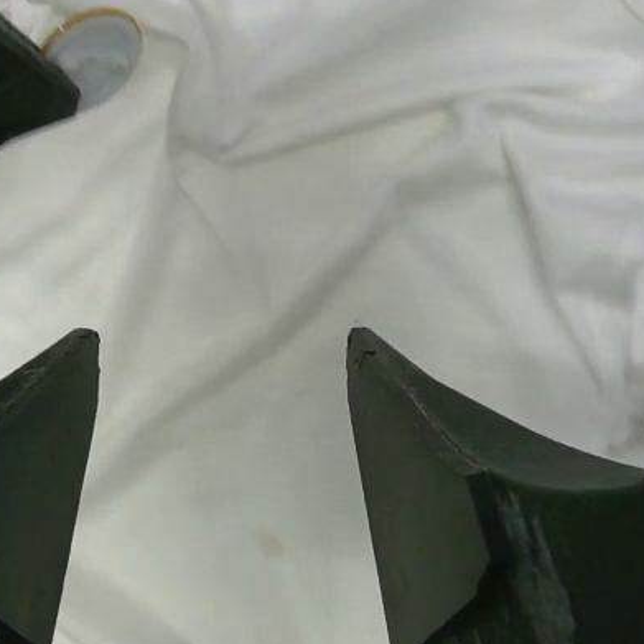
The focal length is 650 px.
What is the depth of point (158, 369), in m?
0.270
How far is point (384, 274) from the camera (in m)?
0.237
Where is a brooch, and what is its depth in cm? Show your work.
Location: (98, 46)
Opposite edges: (64, 73), (137, 28)
Size in the image = √((137 − 64)² + (73 − 28)²) = 86 px
True size ≈ 2.9 cm
Depth = focal length × true size ÷ size in the image = 650 × 2.9 ÷ 86 = 21.9 cm
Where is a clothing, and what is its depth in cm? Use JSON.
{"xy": [376, 158], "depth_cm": 23.8}
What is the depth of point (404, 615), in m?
0.097
